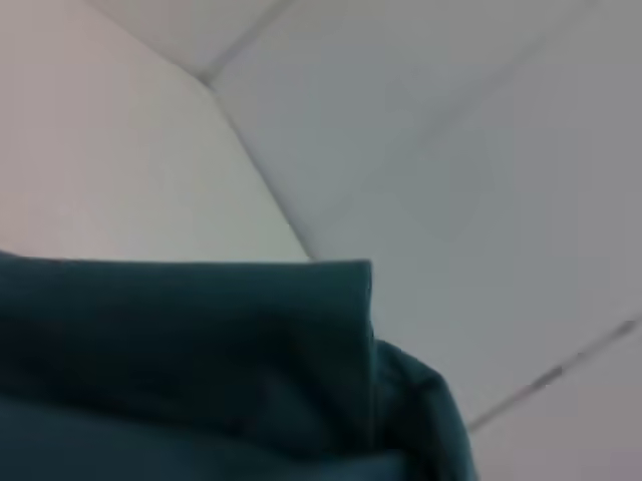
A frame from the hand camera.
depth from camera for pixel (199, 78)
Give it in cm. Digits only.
108.2
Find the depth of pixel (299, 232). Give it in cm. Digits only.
99.5
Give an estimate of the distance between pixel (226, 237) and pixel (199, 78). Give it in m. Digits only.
0.459
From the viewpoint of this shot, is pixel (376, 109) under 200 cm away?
yes
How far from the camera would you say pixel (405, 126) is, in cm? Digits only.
93.2
